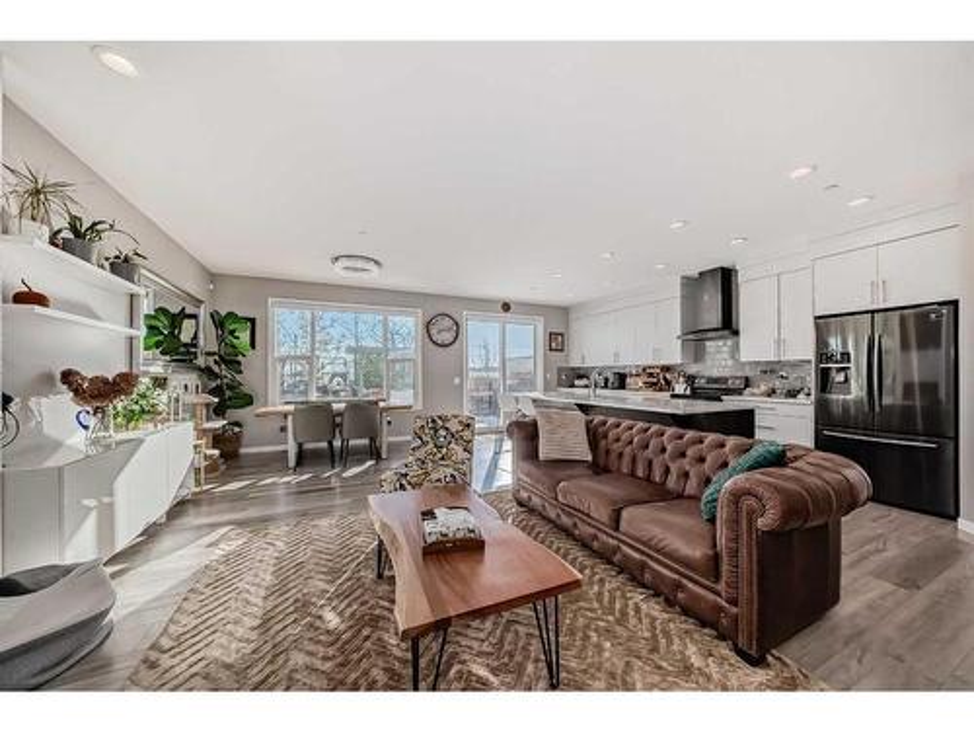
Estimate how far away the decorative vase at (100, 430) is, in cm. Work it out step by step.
Edge pixels: (97, 406), (100, 452)
True size ≈ 27.9 cm
Apparent size = √((100 - 97)² + (452 - 406)²) = 46 px
Focal length ≈ 390 px
Depth = focal length · true size / apparent size = 390 · 27.9 / 46 = 236.5 cm
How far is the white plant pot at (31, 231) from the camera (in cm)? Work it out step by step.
Edge pixels: (12, 224), (50, 234)
True size ≈ 18.5 cm
Apparent size = √((50 - 12)² + (234 - 224)²) = 39 px
Depth = focal length · true size / apparent size = 390 · 18.5 / 39 = 185.0 cm
